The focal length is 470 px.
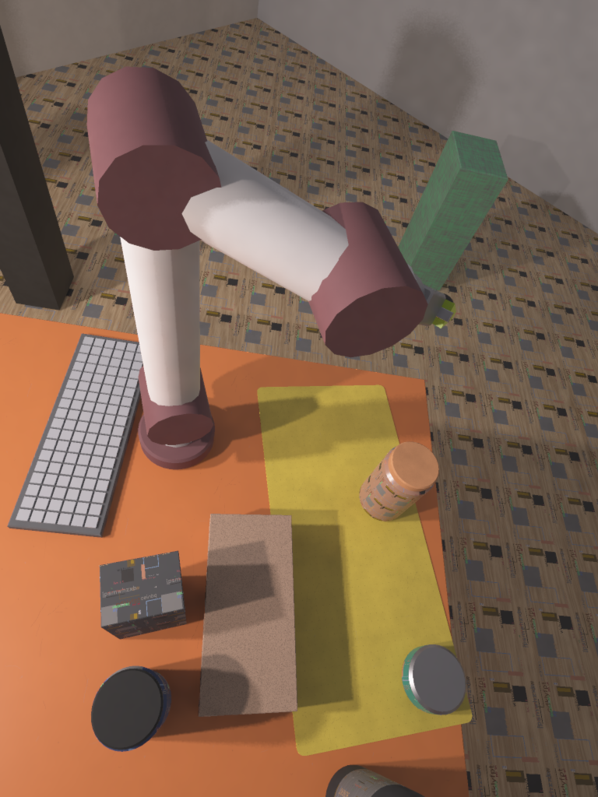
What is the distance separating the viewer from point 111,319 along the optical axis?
173.3 centimetres

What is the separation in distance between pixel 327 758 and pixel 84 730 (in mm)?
310

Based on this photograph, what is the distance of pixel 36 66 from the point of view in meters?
2.427

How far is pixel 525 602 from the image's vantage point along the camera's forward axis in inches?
58.07

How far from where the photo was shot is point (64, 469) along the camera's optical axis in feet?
2.381

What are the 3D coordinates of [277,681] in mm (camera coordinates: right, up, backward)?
(-27, -354, -589)

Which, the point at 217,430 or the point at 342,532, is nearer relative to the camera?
the point at 342,532

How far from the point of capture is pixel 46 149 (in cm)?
214.7

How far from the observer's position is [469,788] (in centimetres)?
119.7

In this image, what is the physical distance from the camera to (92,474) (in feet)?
2.396

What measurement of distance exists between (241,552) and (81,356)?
45.6 centimetres

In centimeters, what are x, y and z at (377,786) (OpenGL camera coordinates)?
(8.2, -40.8, -49.5)

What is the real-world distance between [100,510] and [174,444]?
14.7 centimetres

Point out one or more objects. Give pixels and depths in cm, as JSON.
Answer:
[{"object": "keyboard", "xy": [83, 441], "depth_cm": 75.8}, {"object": "box", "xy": [248, 617], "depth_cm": 62.0}]

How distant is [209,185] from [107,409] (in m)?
0.536

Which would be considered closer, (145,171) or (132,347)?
(145,171)

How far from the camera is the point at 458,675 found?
662 mm

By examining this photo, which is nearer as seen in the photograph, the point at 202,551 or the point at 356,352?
the point at 356,352
